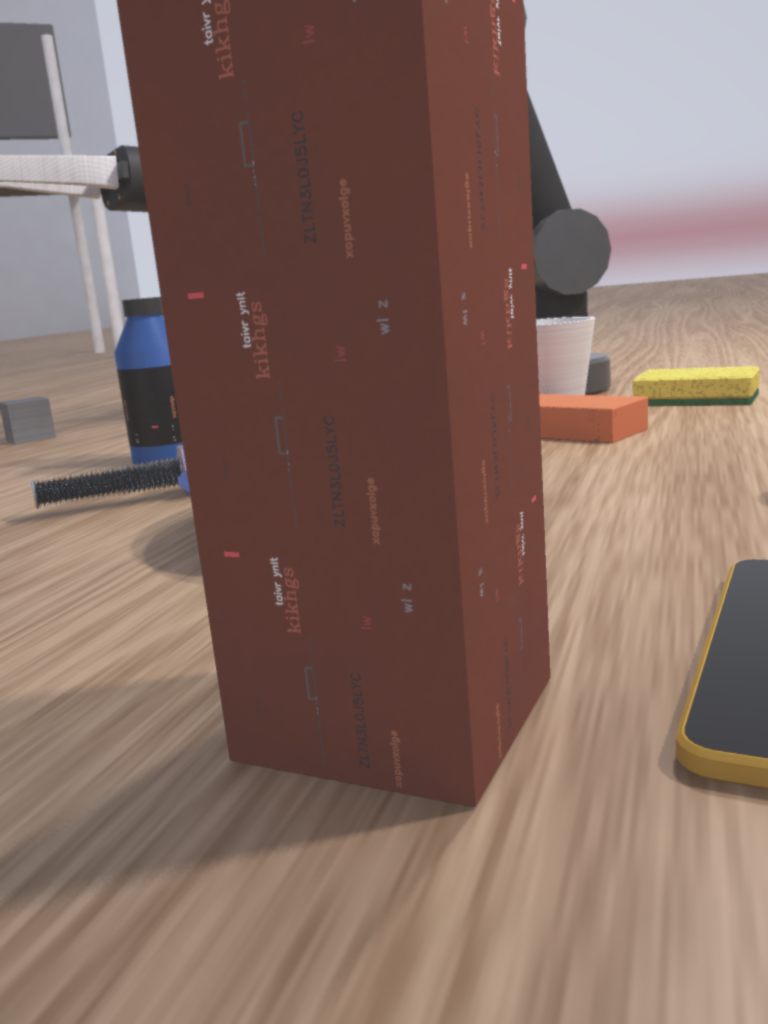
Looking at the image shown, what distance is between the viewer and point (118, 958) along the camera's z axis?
170mm

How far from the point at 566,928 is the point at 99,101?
6015 mm

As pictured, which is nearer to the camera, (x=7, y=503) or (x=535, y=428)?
(x=535, y=428)

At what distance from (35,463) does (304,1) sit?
2.088ft

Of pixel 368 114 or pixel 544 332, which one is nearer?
pixel 368 114

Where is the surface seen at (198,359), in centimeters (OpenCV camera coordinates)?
(-4.4, -3.6, 20.5)

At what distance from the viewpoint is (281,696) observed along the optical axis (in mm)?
223

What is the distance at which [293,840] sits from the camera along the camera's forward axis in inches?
7.93

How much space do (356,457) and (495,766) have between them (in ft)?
0.290

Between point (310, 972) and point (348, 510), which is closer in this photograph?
point (310, 972)

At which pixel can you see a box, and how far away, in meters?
[592,417], 0.614 meters

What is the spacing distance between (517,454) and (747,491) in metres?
0.279

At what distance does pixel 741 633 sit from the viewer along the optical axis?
10.62 inches

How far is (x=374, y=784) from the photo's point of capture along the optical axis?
0.715 feet

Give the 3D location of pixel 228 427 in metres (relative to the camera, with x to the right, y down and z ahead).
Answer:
(-0.037, -0.020, 0.207)

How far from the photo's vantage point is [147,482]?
21.78 inches

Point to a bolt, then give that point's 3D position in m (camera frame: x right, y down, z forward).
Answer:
(111, 481), at (-0.173, -0.019, 0.545)

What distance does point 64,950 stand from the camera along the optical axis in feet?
0.568

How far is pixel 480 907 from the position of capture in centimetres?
17.5
